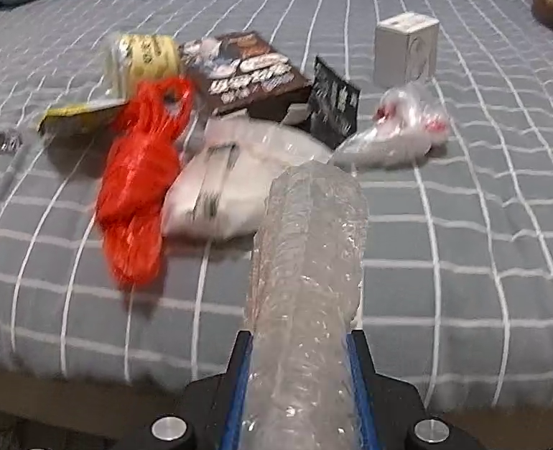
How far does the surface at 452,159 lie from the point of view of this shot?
The camera is 34.4 cm from the surface at 452,159.
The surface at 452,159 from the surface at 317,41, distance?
I get 29.7 cm.
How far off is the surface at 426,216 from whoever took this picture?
I'd estimate 29.3 cm.
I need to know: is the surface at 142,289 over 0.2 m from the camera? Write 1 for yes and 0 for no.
1
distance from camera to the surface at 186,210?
It's about 26.8 cm away.
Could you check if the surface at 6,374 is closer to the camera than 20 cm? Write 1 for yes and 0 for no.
0
